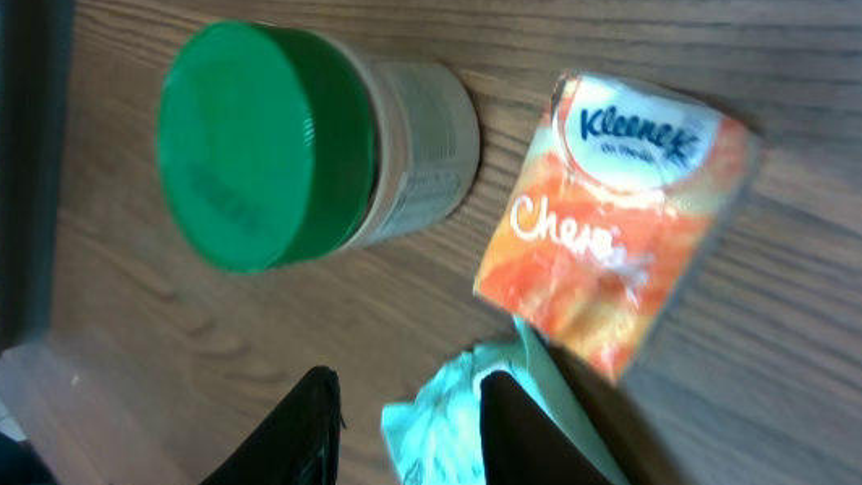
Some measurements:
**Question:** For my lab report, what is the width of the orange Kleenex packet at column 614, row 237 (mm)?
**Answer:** 50 mm

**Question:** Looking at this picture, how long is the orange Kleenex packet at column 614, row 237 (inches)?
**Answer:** 2.9 in

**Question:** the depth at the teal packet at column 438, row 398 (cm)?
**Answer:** 19.6 cm

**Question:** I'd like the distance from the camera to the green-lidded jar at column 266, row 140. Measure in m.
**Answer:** 0.129 m

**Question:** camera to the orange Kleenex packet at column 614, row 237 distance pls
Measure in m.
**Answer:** 0.138 m

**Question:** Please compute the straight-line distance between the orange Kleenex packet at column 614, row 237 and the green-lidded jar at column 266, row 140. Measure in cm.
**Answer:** 9.3 cm

